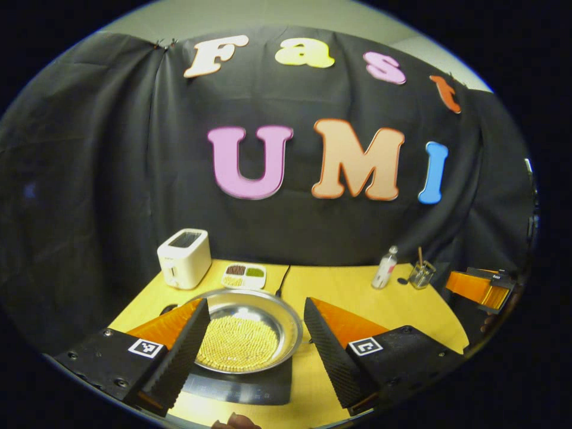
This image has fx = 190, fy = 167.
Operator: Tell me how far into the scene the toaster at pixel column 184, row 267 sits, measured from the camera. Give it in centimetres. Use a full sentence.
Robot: The depth of the toaster at pixel column 184, row 267 is 49.7 centimetres.
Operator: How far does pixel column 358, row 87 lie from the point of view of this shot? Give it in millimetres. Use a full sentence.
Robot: The range from the camera to pixel column 358, row 87 is 509 millimetres.
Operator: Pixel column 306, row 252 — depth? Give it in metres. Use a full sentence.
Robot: Pixel column 306, row 252 appears at a camera distance of 0.759 metres.
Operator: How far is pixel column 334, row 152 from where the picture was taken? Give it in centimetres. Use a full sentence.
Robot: Looking through the camera, pixel column 334, row 152 is about 60.0 centimetres away.
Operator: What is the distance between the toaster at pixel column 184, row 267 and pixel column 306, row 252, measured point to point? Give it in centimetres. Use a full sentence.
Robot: The toaster at pixel column 184, row 267 and pixel column 306, row 252 are 46.9 centimetres apart.
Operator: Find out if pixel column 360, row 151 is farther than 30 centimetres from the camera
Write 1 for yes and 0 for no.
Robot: 1
